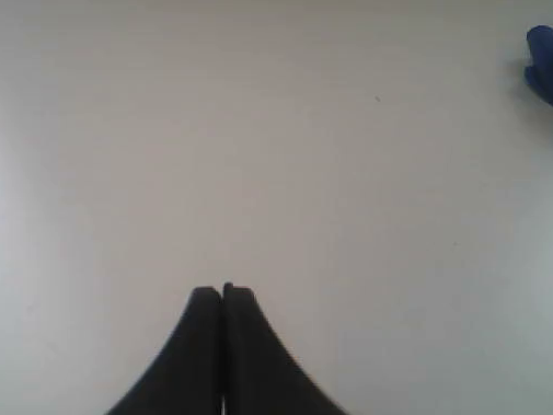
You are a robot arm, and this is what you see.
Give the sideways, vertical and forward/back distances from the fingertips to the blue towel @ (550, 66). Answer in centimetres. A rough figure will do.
Should be 23 centimetres to the right, 1 centimetre up and 28 centimetres forward.
